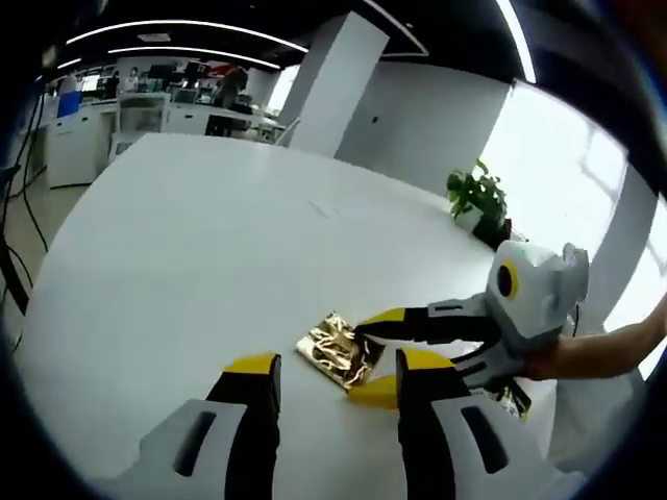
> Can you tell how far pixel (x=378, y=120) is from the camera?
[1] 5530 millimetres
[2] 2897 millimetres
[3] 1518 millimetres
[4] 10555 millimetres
[2]
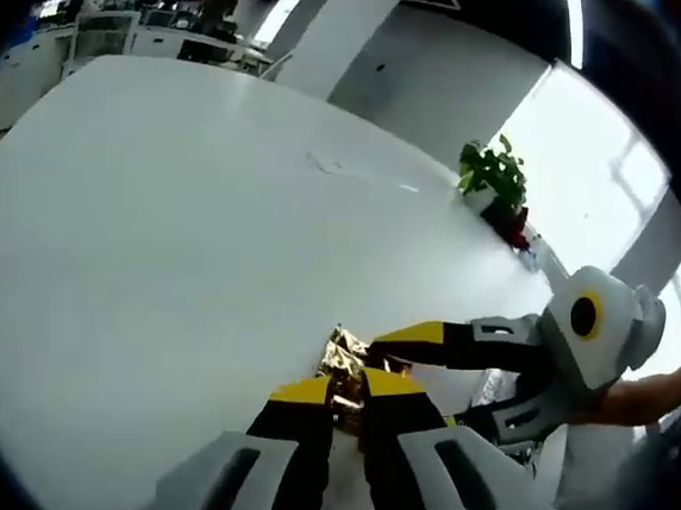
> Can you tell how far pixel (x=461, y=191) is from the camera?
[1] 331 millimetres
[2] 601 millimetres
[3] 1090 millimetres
[3]
